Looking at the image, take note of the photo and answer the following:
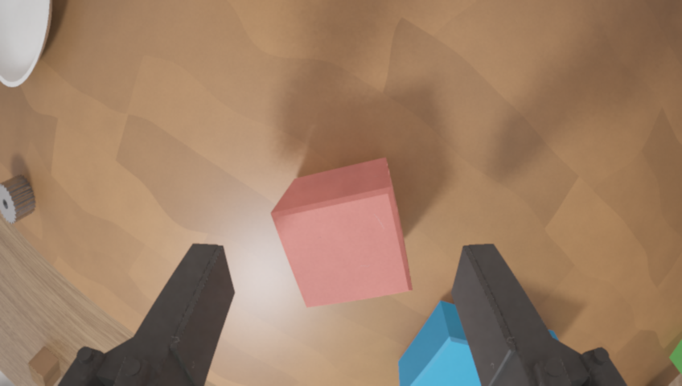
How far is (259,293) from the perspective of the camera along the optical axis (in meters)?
0.171

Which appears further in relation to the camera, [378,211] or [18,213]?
[18,213]

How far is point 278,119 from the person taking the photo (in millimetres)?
138

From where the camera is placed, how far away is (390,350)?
0.582 ft

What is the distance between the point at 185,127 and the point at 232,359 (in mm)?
149

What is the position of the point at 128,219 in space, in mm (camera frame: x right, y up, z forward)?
(-121, -15, 163)

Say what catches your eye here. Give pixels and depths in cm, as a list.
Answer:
- cube [343,235]: 10.8 cm
- gear [16,199]: 15.0 cm
- bowl [22,37]: 12.5 cm

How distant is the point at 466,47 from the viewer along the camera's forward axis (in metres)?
0.120

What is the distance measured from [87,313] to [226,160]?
5.684 feet

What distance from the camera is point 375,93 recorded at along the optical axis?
13.1cm

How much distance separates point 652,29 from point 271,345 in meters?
0.278

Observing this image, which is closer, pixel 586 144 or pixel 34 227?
pixel 586 144

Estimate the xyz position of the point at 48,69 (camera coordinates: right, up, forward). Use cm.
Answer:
(-17.4, 7.4, 13.6)

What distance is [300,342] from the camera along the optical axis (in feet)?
0.593

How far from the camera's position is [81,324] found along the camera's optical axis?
128.5 centimetres

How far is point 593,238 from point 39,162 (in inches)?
13.39

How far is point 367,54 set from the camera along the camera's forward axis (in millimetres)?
125
